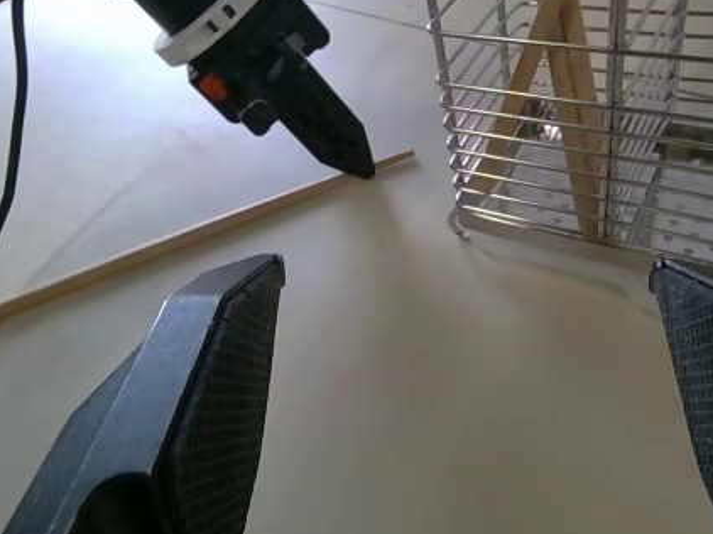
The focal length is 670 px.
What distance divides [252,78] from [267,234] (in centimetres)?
7.9

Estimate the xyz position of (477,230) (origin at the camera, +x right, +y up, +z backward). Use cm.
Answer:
(5.6, 1.7, -30.9)

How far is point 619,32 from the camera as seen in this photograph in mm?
195

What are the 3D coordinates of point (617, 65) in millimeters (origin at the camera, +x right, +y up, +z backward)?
(83, 65, -208)

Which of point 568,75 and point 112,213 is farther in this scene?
point 112,213

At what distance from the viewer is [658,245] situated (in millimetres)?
279

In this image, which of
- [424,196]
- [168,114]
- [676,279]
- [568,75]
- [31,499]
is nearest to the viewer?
[31,499]

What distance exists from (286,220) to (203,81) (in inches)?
3.20

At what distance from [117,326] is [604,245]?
0.23m

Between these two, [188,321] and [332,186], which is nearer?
[188,321]

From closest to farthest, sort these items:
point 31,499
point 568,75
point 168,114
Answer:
point 31,499 → point 568,75 → point 168,114

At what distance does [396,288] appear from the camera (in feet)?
0.98

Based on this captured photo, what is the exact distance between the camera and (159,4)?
27.4 centimetres

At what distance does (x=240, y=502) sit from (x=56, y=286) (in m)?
0.29

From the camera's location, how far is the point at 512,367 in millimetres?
256

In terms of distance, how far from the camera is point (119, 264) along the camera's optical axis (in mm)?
342

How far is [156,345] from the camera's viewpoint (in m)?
0.07

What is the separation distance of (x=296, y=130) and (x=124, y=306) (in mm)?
119

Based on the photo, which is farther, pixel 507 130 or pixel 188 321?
pixel 507 130

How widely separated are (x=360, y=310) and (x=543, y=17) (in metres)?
0.14

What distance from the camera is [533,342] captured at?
26.2 centimetres

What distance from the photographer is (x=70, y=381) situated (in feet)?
0.98

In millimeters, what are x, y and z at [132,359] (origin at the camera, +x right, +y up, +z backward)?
(-23, -10, -71)
